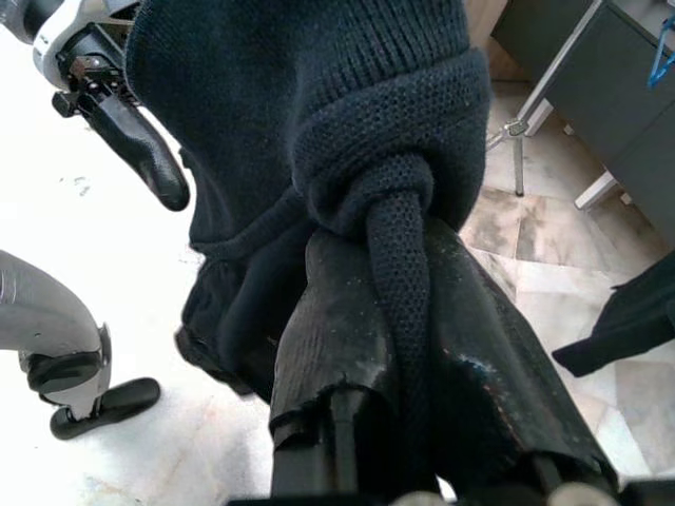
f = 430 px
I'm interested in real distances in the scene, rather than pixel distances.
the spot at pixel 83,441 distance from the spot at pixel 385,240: 0.932 m
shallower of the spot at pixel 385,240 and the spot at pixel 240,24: the spot at pixel 385,240
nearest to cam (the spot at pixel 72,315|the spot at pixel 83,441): the spot at pixel 72,315
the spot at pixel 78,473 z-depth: 0.748 m
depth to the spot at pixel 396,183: 0.064 m
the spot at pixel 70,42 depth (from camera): 0.240 m
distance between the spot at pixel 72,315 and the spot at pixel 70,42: 0.318 m
